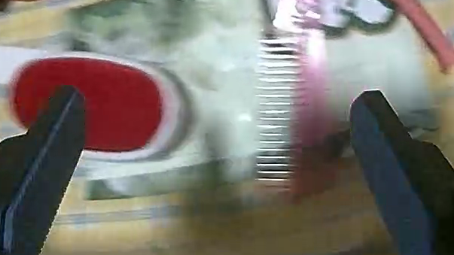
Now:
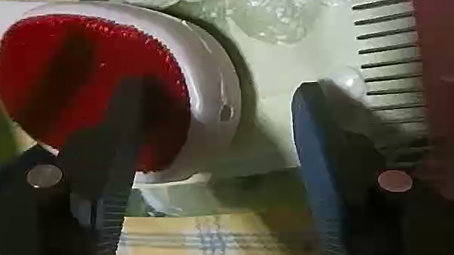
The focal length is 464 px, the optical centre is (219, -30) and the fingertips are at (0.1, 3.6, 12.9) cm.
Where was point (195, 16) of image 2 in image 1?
[166, 70]
